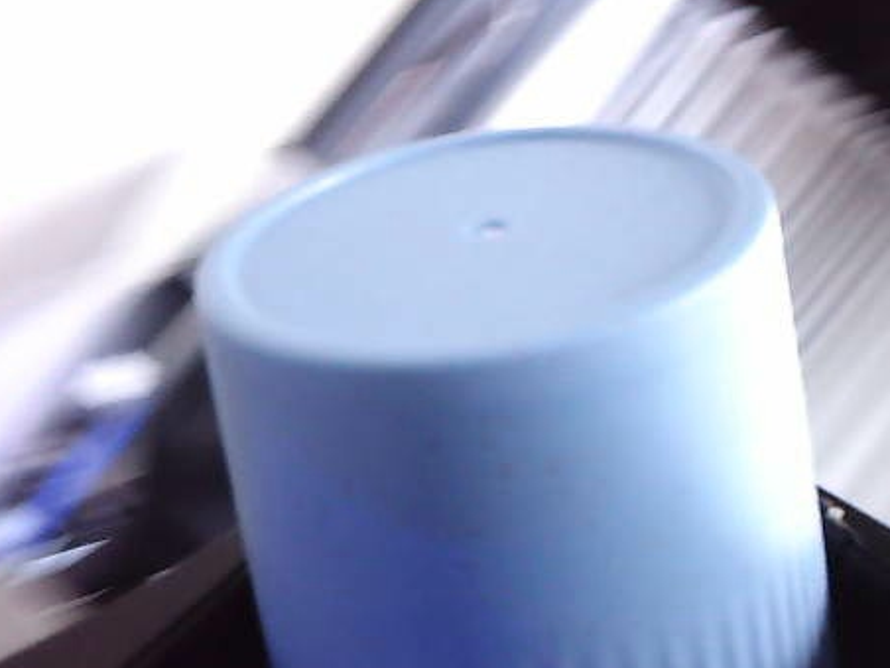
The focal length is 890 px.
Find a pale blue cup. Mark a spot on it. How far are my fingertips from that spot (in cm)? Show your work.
Where the fingertips would meet: pixel (557, 518), depth ≈ 13.3 cm
Pale blue cup: pixel (507, 377), depth ≈ 7.6 cm
Ahead = object depth - fingertip depth = 7.6 - 13.3 = -5.7 cm
Right of the fingertips ≈ -0.4 cm
Down from the fingertips ≈ -2.4 cm
Straight-line distance = √(ahead² + right² + down²) = √((-5.7)² + (-0.4)² + (-2.4)²) = 6.2 cm
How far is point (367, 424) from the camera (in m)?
0.078
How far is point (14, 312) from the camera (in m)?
1.058
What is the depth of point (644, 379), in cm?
7.9
